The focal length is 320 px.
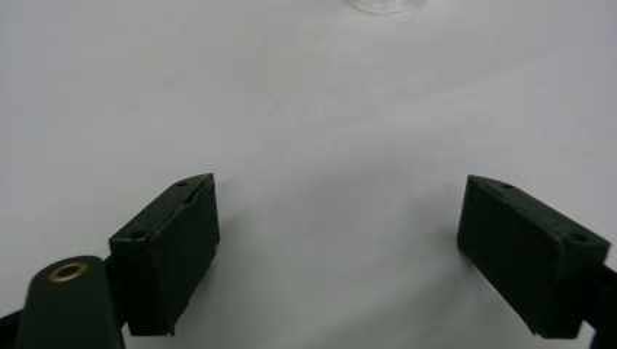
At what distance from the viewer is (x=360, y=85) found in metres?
0.139

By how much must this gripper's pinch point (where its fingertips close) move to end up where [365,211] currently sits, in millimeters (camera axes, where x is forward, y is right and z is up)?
(-3, 10, -5)

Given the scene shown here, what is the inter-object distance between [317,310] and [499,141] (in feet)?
0.313

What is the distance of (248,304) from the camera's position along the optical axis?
0.097m

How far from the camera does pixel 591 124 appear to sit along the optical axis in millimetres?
128

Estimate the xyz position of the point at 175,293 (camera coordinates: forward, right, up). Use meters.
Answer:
(0.068, -0.029, -0.026)

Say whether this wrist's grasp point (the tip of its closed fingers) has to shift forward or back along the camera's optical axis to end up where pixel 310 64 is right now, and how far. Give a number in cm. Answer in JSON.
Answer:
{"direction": "forward", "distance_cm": 3.1}

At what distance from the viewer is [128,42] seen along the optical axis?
0.153 metres

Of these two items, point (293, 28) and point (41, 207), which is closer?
point (41, 207)

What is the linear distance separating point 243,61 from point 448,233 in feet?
0.372

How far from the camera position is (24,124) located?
0.426 feet

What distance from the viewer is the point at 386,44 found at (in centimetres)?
15.1

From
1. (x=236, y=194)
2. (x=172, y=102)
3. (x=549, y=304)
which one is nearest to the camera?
(x=549, y=304)

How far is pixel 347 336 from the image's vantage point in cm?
9.3

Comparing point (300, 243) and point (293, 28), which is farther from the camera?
point (293, 28)

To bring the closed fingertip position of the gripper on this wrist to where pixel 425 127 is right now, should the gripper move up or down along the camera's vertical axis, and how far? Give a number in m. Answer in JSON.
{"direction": "up", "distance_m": 0.027}

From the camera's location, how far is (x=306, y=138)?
125 mm

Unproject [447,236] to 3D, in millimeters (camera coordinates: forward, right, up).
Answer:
(107, 47, -21)

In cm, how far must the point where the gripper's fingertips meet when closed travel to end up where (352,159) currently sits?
1.7

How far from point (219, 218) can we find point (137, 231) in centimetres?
4.7

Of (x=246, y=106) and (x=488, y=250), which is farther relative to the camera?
(x=246, y=106)

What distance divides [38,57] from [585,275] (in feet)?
0.707

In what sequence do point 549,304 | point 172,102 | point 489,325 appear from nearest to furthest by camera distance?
point 549,304 → point 489,325 → point 172,102

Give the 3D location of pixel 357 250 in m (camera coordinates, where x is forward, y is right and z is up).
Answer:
(0.105, 0.016, -0.025)

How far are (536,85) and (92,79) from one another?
19.9 centimetres

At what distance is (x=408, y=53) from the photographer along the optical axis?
0.487 ft

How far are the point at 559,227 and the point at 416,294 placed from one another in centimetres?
4.7
